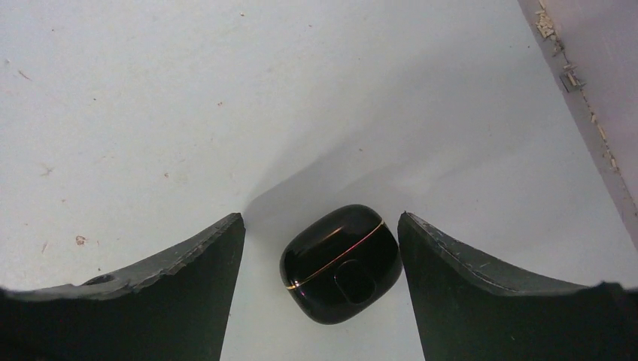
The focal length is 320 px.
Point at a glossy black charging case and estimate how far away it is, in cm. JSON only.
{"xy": [339, 265], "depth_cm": 13.3}
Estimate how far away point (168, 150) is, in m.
0.146
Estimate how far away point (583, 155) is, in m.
0.183
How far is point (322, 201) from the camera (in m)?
0.158
